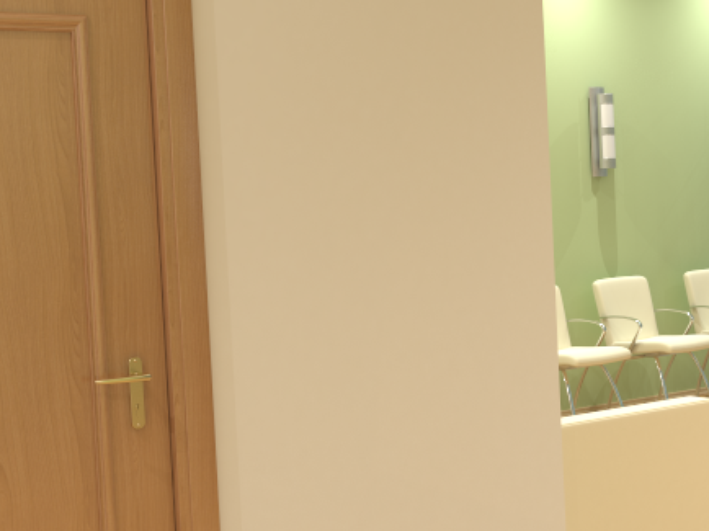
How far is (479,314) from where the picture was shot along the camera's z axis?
12.1ft

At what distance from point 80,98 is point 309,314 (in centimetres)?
73

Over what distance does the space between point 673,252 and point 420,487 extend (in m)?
6.58

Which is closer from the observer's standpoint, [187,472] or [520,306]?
[187,472]

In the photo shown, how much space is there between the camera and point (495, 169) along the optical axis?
370 centimetres

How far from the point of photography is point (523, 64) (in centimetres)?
375

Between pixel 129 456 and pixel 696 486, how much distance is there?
226 cm

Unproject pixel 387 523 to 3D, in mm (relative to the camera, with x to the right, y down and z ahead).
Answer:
(82, 629, 3527)

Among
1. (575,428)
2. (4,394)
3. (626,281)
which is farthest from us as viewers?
(626,281)

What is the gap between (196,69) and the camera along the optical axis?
127 inches

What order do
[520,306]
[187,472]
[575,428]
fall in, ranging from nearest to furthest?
[187,472], [520,306], [575,428]

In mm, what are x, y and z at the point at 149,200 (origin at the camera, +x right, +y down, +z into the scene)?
(-447, -143, 3183)

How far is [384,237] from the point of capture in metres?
3.51

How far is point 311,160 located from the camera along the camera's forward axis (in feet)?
11.1

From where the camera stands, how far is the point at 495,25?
12.1 feet

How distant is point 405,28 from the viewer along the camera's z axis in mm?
3545

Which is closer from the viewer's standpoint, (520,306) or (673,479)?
(520,306)

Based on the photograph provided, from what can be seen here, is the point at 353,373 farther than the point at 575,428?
No

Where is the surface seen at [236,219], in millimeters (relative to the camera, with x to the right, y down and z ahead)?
(-267, -103, 3291)

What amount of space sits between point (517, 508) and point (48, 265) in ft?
4.65

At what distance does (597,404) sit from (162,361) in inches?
259

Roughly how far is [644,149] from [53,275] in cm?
711

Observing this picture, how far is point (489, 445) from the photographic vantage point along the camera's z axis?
146 inches
